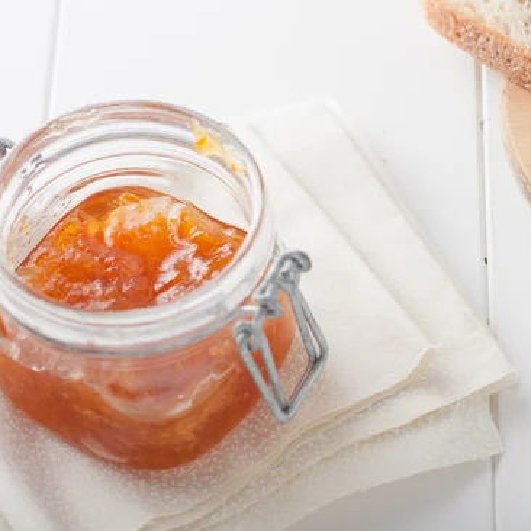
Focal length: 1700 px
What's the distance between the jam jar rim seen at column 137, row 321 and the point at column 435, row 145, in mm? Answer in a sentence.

The 3D distance between the jam jar rim seen at column 137, row 321 and the point at column 435, row 145 comes to 195mm.

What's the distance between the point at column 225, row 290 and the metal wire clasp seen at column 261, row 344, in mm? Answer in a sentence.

The 3D distance between the point at column 225, row 290 and the metal wire clasp seen at column 261, row 344 comes to 18mm.

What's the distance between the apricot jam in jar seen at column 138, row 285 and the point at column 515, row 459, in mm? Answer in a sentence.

The 3D distance between the apricot jam in jar seen at column 138, row 285 and the point at column 515, row 459 comes to 137mm.

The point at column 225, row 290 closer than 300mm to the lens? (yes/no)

No.

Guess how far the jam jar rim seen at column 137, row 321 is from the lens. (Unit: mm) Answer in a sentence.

The jam jar rim seen at column 137, row 321 sits 471mm from the camera.

